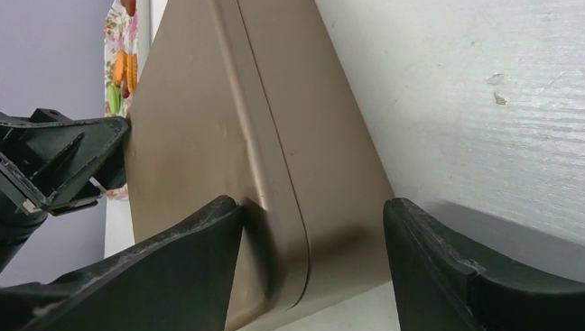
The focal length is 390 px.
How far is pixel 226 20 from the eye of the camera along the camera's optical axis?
0.17 m

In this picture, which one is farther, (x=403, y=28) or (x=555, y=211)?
(x=403, y=28)

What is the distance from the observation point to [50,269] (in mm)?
753

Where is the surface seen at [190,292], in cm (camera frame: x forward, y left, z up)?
(9.4, 2.4, -3.0)

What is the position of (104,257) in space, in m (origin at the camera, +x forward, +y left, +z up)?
(0.801, 0.369, -0.181)

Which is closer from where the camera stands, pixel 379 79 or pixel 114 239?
pixel 379 79

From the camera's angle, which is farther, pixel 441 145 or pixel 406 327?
pixel 441 145

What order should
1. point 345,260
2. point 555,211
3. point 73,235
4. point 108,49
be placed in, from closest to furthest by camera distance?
point 555,211
point 345,260
point 108,49
point 73,235

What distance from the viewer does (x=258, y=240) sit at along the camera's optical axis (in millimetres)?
138

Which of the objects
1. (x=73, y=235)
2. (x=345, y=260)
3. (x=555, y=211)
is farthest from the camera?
(x=73, y=235)

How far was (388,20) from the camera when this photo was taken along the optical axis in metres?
0.17

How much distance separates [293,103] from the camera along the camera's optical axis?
0.533 feet

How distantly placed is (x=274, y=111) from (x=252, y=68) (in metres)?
0.02

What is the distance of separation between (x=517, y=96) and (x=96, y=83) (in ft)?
2.43

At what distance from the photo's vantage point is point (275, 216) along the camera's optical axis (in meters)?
0.13

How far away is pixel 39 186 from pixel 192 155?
0.586 feet

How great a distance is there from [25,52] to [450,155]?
2.392 ft

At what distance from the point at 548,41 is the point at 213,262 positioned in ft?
0.40

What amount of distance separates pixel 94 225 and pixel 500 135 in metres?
0.80

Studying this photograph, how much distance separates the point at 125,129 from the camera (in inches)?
11.82

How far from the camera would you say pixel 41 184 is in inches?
11.91

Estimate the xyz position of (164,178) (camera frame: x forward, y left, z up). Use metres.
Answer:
(0.228, 0.072, -0.007)

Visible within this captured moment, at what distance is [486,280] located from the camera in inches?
2.72
